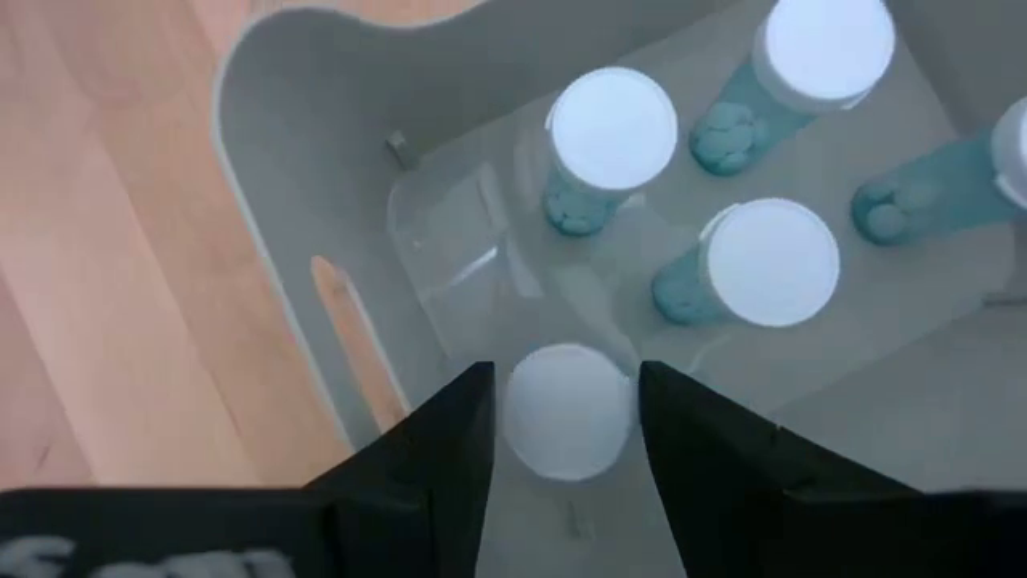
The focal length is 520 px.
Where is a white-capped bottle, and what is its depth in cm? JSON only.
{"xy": [560, 413], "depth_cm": 9.7}
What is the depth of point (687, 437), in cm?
8.1
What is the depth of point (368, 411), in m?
0.090
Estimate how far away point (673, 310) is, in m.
0.153
